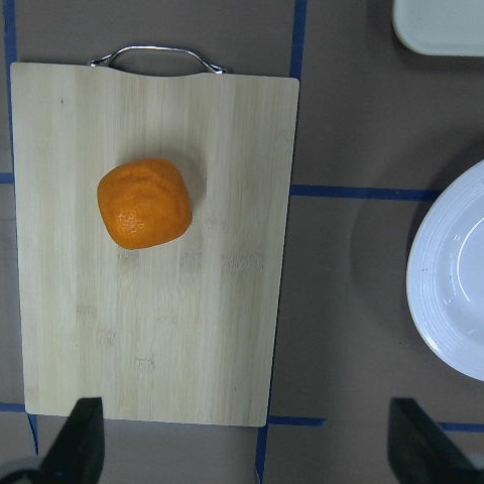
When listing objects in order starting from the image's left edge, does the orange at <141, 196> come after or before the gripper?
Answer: before
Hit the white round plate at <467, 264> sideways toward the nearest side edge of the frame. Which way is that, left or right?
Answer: right
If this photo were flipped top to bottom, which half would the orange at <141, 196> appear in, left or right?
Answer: left
